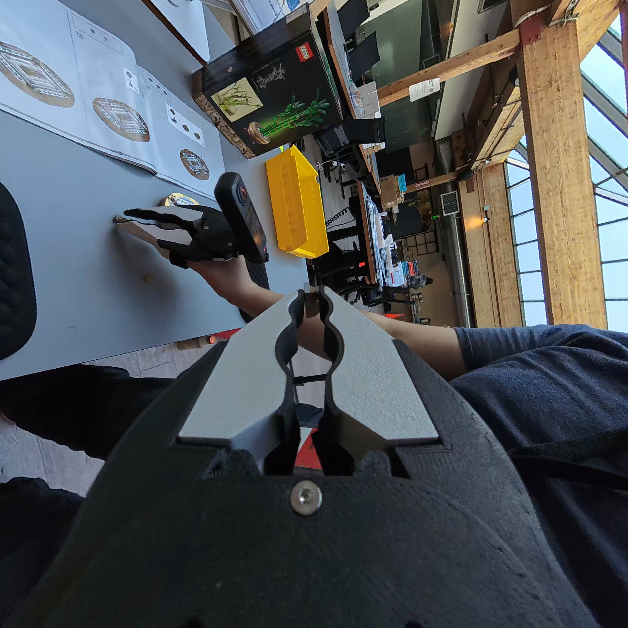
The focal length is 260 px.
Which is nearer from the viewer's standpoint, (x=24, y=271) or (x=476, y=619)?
(x=476, y=619)

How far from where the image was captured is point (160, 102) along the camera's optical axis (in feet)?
1.48

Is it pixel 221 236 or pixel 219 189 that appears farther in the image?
pixel 221 236

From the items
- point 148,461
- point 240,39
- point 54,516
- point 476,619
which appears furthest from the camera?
point 240,39

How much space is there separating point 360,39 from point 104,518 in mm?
6818

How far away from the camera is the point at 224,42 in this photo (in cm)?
67.2

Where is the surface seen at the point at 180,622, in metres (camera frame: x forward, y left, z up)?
(0.037, 0.019, -0.044)

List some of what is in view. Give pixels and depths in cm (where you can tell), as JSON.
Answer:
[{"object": "white printed sheet", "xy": [424, 89], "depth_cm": 407.2}, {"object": "carton", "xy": [391, 192]}, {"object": "black box", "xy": [271, 92], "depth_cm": 53.5}, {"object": "wooden beam", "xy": [451, 67], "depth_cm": 383.2}]

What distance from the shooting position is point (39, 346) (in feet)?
0.89

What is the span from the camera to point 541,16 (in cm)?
344.5

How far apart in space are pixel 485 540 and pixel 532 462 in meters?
0.26

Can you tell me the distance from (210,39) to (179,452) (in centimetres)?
89.4

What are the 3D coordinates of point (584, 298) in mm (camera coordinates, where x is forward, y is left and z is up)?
(3619, -3718, 218)

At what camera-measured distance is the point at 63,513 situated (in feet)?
1.63

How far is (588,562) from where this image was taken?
0.18 metres

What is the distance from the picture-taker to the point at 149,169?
15.91 inches

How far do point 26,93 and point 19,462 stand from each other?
918 mm

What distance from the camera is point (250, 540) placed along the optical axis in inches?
1.77
